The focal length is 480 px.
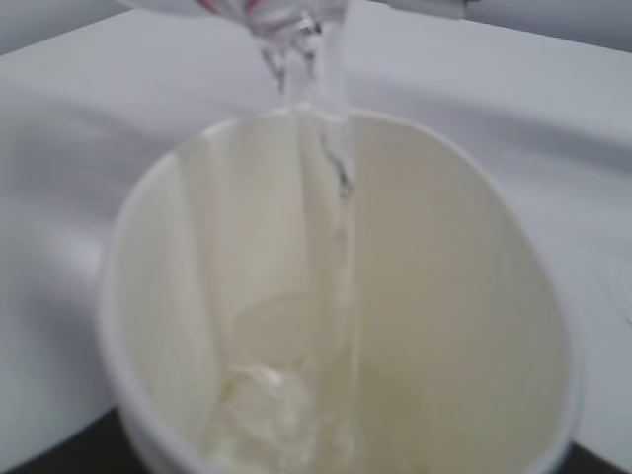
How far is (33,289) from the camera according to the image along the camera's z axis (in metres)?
0.208

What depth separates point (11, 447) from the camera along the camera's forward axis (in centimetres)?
15.6

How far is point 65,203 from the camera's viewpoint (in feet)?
0.837

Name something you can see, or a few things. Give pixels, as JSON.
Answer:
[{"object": "cup", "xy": [336, 337]}]

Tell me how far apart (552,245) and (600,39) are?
42.4 centimetres

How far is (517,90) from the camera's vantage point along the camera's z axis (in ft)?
1.410

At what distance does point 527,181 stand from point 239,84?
0.228 meters

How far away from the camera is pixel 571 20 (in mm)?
567

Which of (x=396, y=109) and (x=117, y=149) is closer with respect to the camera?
(x=117, y=149)

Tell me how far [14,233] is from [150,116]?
13.3 centimetres

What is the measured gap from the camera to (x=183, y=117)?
0.341 metres

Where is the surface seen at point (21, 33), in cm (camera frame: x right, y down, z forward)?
(-25.1, -16.0, 41.6)

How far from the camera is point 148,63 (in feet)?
1.337

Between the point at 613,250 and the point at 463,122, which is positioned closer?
the point at 613,250

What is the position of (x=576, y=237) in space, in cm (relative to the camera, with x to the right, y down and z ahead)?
(14.2, 0.9, 26.8)

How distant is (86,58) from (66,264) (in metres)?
0.250

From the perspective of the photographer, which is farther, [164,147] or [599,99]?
[599,99]

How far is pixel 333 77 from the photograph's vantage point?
1.335 ft
